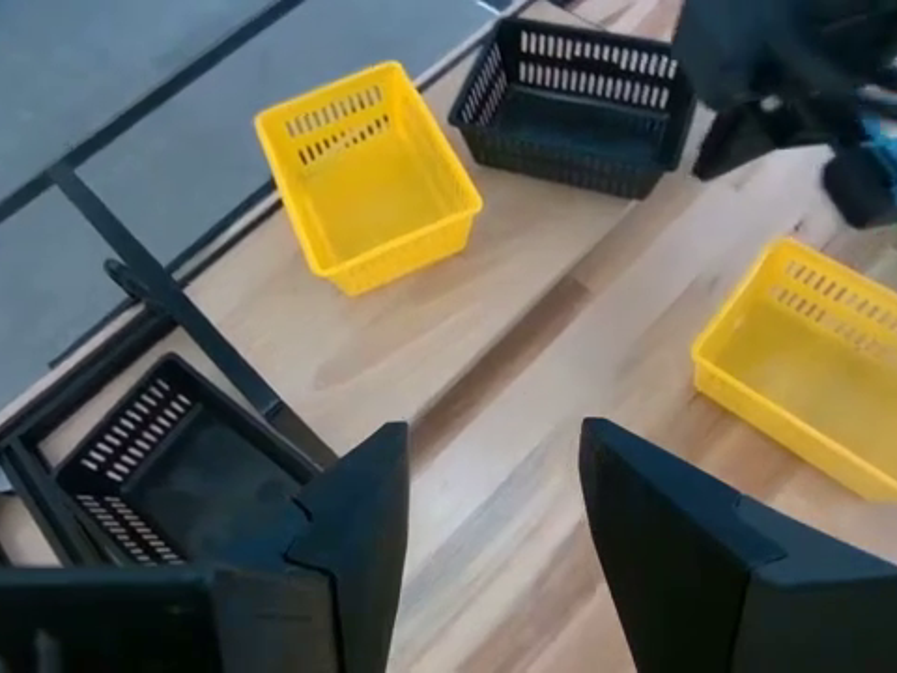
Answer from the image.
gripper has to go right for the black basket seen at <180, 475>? No.
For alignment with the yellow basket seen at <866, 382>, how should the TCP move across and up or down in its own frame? Move 28.0 centimeters right and 10.9 centimeters down.
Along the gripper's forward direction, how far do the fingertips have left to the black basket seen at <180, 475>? About 27.8 centimeters along the axis.
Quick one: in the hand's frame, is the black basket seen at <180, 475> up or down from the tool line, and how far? It's 18.4 centimeters down in the gripper's frame.
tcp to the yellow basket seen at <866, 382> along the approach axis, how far Approx. 27.7 centimeters.
